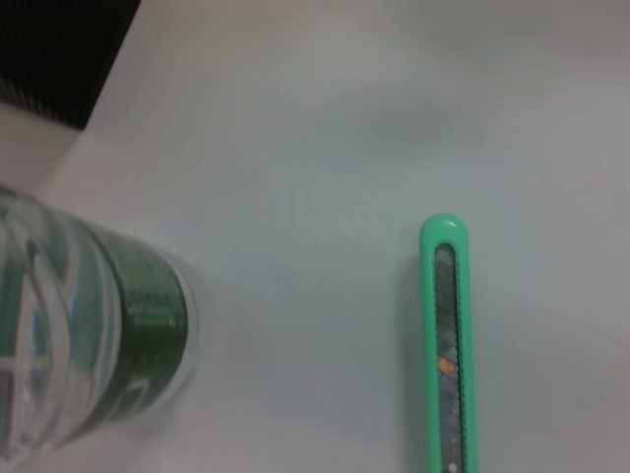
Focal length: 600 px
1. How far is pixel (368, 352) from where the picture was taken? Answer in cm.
20.8 centimeters.
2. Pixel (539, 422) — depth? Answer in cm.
20.0 centimeters.
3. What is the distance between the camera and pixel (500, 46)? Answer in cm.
21.9 centimeters.
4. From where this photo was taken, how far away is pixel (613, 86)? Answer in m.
0.214 meters.
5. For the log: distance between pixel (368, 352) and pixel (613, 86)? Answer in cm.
12.8 centimeters.
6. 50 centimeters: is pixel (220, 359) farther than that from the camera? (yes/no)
No.
